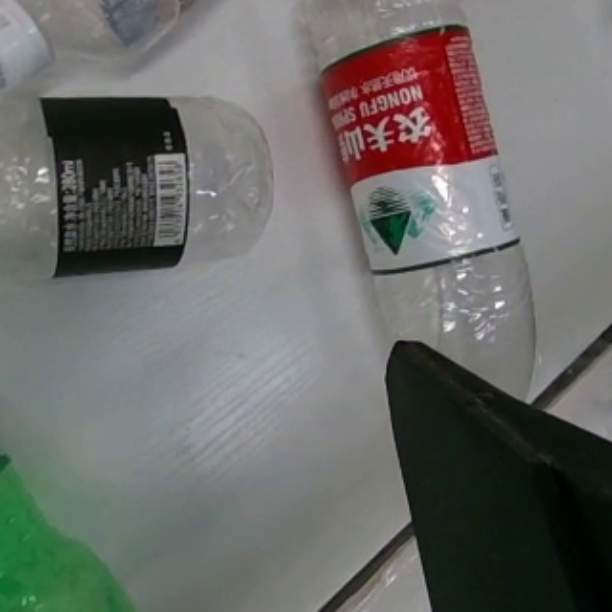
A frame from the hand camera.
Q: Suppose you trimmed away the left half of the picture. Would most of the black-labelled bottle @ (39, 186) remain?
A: no
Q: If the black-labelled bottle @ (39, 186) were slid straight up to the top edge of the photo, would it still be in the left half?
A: yes
